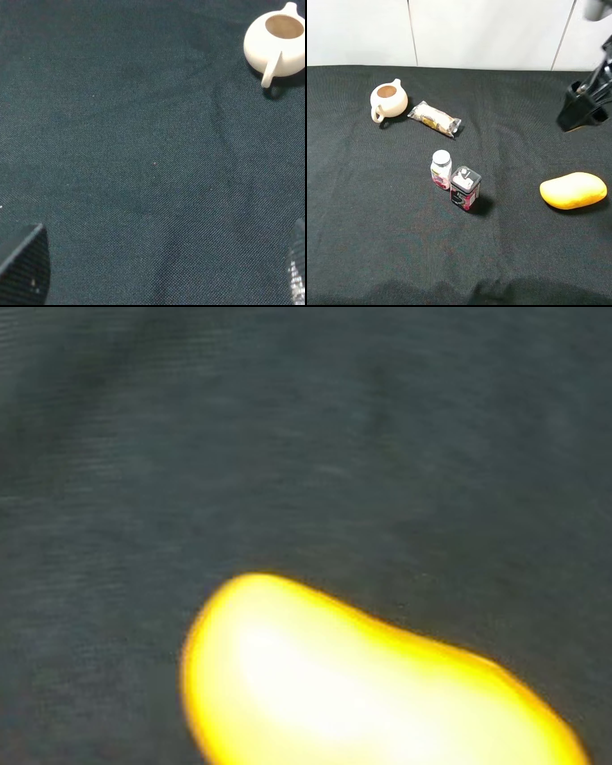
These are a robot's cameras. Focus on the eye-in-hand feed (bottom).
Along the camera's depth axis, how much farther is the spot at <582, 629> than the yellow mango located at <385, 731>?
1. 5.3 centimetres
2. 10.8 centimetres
1. 5.3 centimetres
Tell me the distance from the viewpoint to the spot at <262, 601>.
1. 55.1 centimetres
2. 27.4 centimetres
2. 27.4 centimetres
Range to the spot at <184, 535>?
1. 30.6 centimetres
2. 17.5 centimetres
1. 30.6 centimetres
